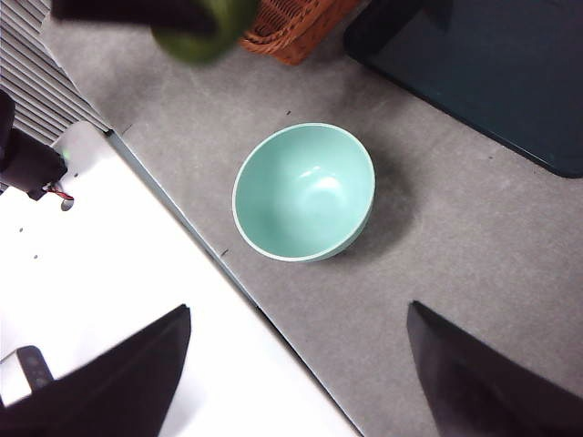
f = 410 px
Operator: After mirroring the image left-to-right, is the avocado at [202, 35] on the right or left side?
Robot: right
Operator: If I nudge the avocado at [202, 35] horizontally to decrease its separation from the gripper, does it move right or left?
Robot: right
